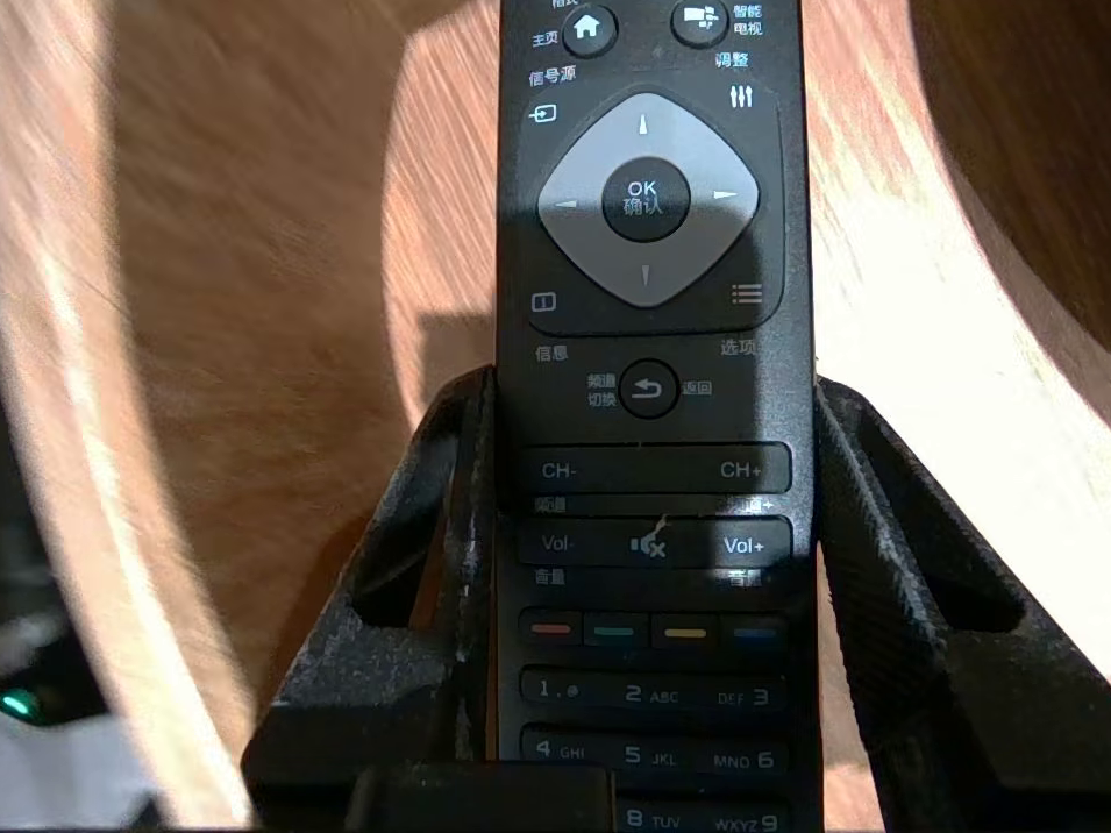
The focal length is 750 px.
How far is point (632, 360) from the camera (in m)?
0.09
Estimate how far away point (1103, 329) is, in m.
0.18
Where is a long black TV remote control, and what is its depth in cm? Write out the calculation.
Position in the image: (656, 685)
Endpoints: (498, 414), (812, 414)
Apparent span = 812 - 498 = 314 px
Actual span ≈ 3.9 cm
Depth = focal length * actual span / apparent span = 750 * 3.9 / 314 = 9.3 cm
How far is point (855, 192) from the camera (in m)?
0.18
